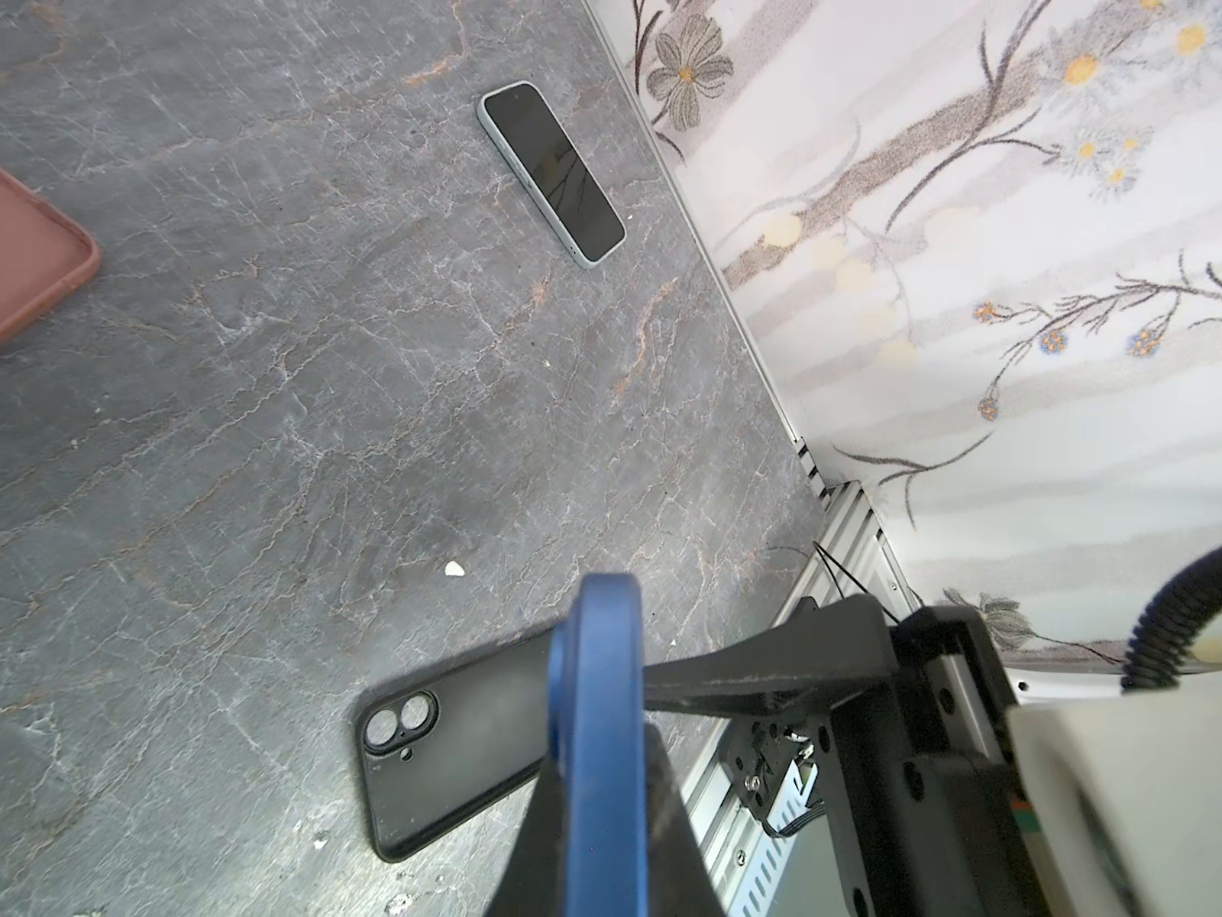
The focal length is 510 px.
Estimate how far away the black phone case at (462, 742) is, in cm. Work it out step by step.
Actual size ≈ 7.6 cm
Opposite edges: (438, 674), (486, 805)
Size in pixels = sqrt((486 - 438)^2 + (805 - 674)^2) = 140 px
Distance from the camera = focal length * actual size / size in pixels = 510 * 7.6 / 140 = 27.7 cm
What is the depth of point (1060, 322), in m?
0.496
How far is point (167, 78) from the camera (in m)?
0.279
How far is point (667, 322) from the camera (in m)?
0.510
